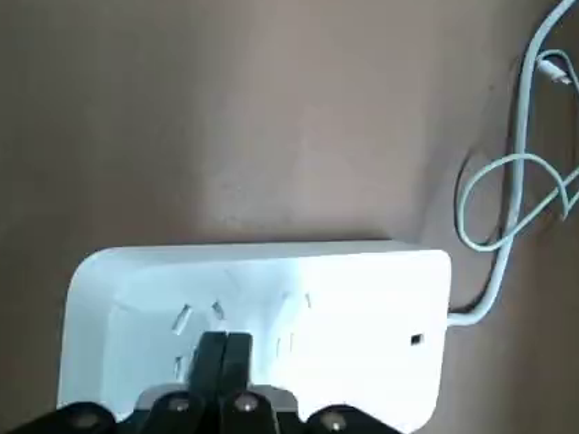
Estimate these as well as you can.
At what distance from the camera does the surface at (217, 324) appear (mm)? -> 162 mm
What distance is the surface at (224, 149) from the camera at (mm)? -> 193 mm
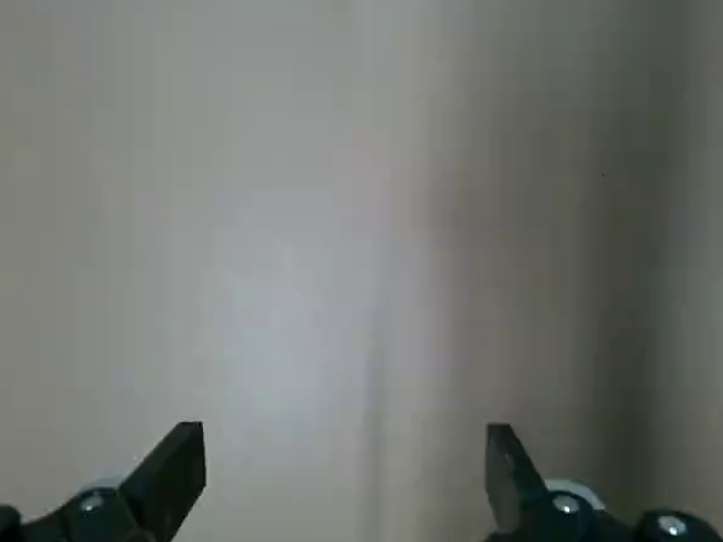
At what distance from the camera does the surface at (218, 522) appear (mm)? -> 682 mm
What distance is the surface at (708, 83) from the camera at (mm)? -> 590 mm
